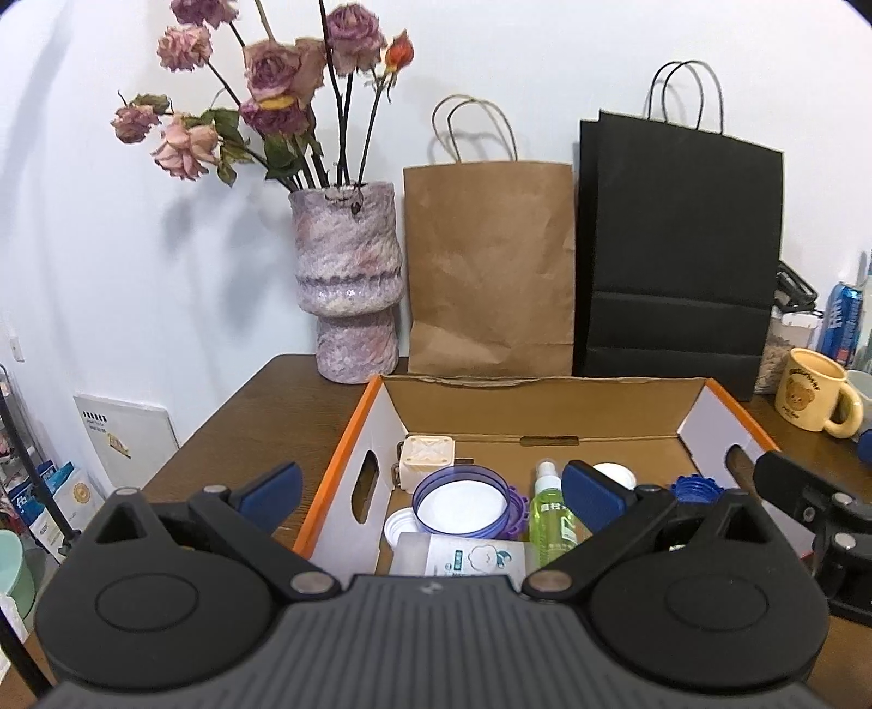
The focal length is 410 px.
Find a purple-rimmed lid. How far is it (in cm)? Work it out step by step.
Pixel: (446, 510)
Edge pixels: (413, 494), (511, 505)
Apparent size = √((511 − 413)² + (505 − 494)²) = 99 px
Actual size ≈ 6.9 cm
Distance = focal length × actual size ÷ apparent size = 410 × 6.9 ÷ 99 = 28.6 cm
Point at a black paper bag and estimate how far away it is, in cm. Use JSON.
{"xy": [679, 210], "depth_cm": 35.8}
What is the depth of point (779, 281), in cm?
37.6
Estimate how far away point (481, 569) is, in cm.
20.2
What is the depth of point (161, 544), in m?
0.060
